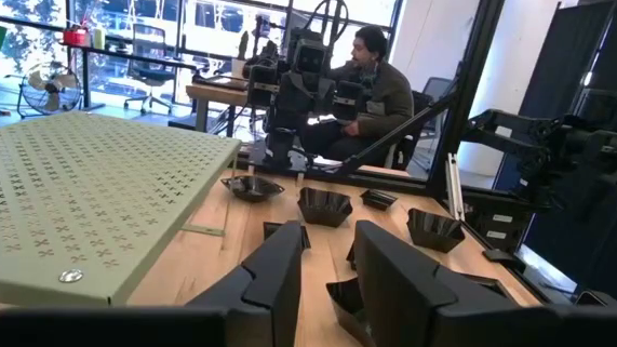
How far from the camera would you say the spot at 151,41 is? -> 3.99 m
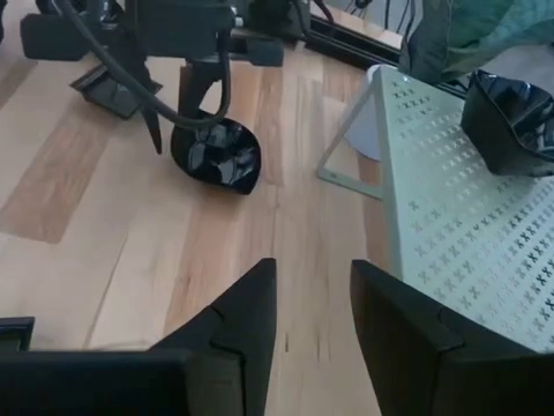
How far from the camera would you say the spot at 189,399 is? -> 0.04 m
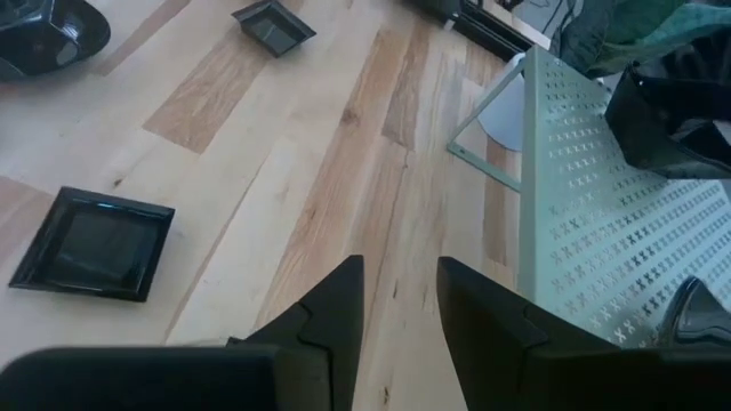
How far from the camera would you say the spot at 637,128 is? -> 0.27 m
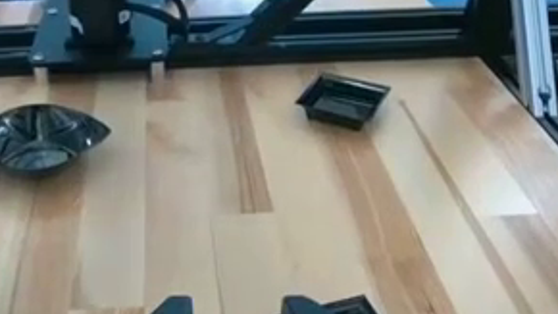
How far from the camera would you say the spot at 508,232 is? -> 0.43 m
